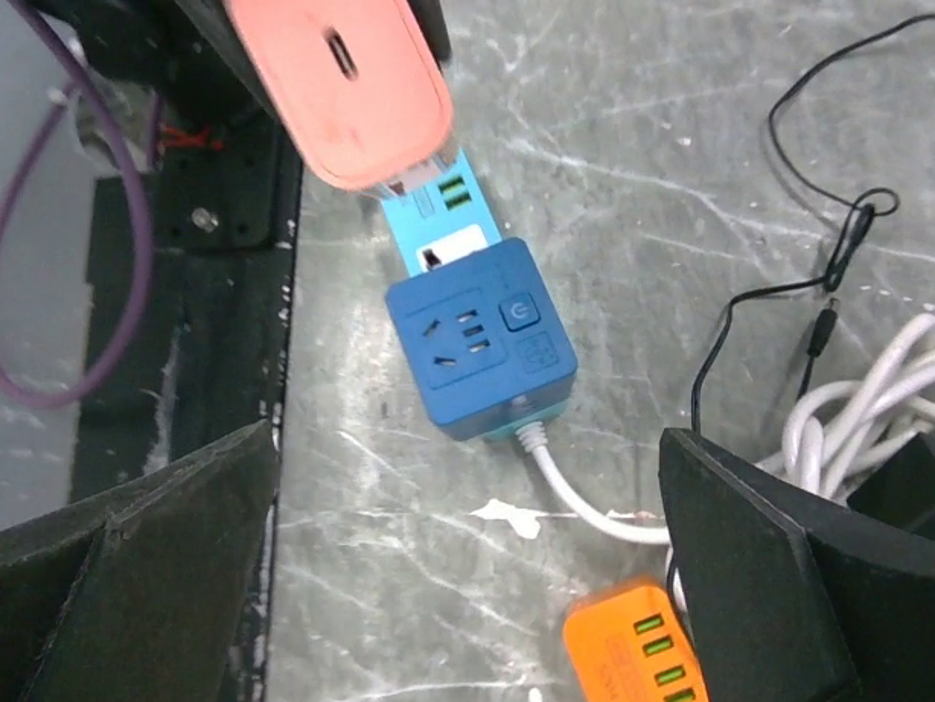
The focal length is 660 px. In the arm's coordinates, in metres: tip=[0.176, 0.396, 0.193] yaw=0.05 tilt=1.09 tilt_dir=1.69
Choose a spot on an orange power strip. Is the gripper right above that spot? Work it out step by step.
Orange power strip: at (635, 663)
Spot straight below the gripper: (535, 479)
Offset right in the picture: about 0.043 m
Offset up in the picture: about -0.078 m
Picture right, in the arm's axes = (cos(yaw), sin(yaw)) = (cos(0.05), sin(0.05)) = (0.999, 0.050)
Picture up, in the arm's axes = (-sin(yaw), cos(yaw)) = (-0.050, 0.999)
Move = offset right * picture right + offset up * picture up = 0.043 * (0.999, 0.050) + (-0.078) * (-0.050, 0.999) = (0.047, -0.076) m
Target = tip + move = (0.176, 0.396) + (0.047, -0.076) = (0.223, 0.320) m
Length of the move = sqrt(0.047^2 + (-0.076)^2) = 0.089 m
Lined up (within 0.02 m)? 0.089 >= 0.02, so no
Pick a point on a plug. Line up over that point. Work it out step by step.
Plug: at (346, 84)
Spot straight below the gripper: (535, 479)
Offset right in the picture: about -0.012 m
Offset up in the picture: about 0.056 m
Picture right, in the arm's axes = (cos(yaw), sin(yaw)) = (cos(0.05), sin(0.05)) = (0.999, 0.050)
Picture up, in the arm's axes = (-sin(yaw), cos(yaw)) = (-0.050, 0.999)
Move = offset right * picture right + offset up * picture up = -0.012 * (0.999, 0.050) + 0.056 * (-0.050, 0.999) = (-0.015, 0.055) m
Target = tip + move = (0.176, 0.396) + (-0.015, 0.055) = (0.161, 0.451) m
Length of the move = sqrt((-0.015)^2 + 0.055^2) = 0.057 m
Already lined up (within 0.02 m)? 0.057 >= 0.02, so no
